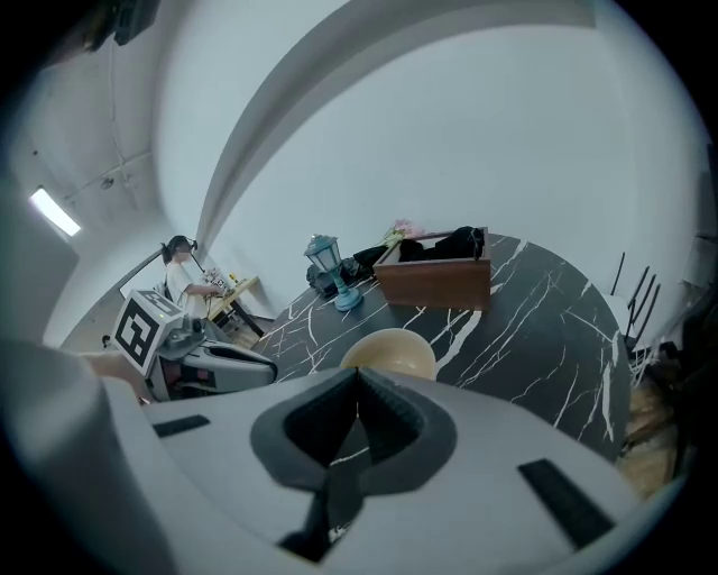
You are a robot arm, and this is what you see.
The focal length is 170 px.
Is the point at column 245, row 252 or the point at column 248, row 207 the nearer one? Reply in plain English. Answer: The point at column 248, row 207.
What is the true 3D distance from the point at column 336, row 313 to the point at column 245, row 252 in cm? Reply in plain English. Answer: Best guess: 139.7 cm.
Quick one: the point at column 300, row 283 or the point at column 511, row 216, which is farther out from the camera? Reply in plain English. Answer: The point at column 300, row 283 is further.
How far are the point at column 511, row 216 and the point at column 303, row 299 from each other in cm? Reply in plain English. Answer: That's roughly 76.0 cm.
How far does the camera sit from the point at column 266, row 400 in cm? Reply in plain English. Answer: Its depth is about 5.5 cm.
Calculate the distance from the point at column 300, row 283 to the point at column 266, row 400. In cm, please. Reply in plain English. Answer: They're about 123.4 cm apart.
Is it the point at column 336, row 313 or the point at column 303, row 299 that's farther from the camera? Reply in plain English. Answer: The point at column 303, row 299 is further away.
